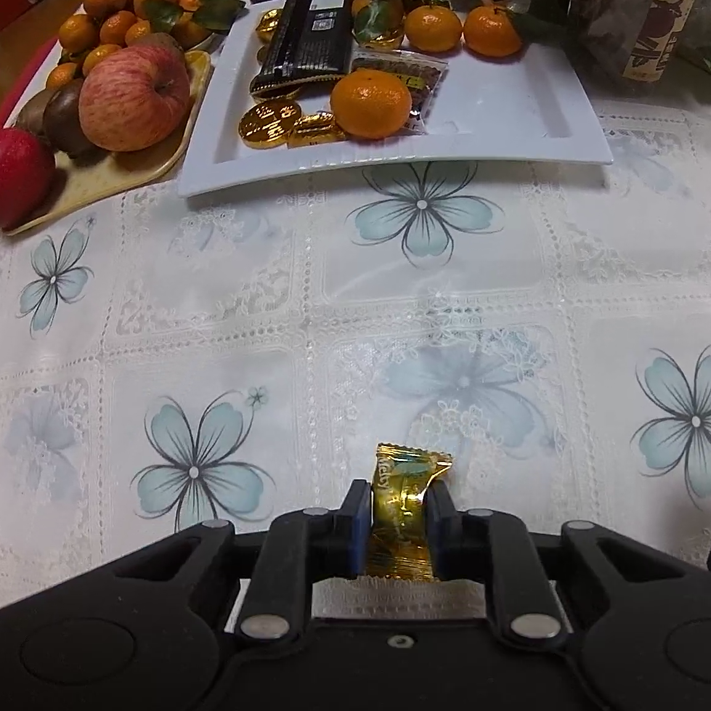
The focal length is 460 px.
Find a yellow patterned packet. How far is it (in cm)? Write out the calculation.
Location: (403, 471)
Endpoints: (395, 578), (415, 448)
Size in pixels = sqrt((415 - 395)^2 + (578 - 448)^2) = 132 px
Actual size ≈ 4.6 cm
Depth = focal length * actual size / size in pixels = 460 * 4.6 / 132 = 16.0 cm
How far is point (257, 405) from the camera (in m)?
0.214
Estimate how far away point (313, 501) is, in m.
0.201
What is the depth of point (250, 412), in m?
0.213
